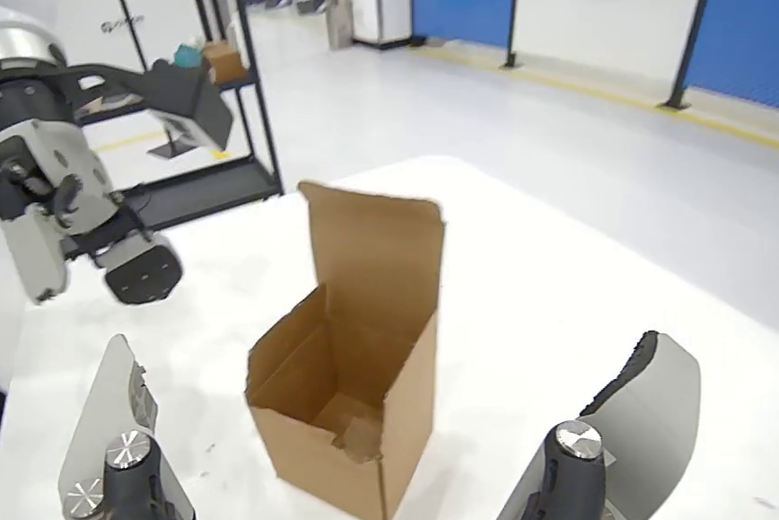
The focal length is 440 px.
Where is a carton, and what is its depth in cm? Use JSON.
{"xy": [346, 408], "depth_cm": 32.2}
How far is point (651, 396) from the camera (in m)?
0.08
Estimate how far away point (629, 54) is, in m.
2.31
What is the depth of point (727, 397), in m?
0.29
